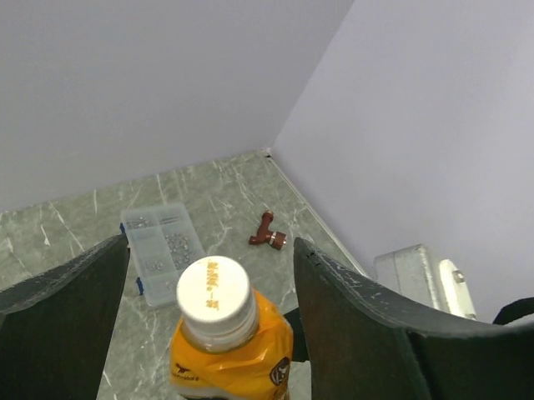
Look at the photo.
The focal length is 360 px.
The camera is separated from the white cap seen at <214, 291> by 14.1 centimetres.
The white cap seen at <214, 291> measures 2.8 centimetres across.
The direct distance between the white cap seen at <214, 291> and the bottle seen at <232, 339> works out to 2.3 centimetres.
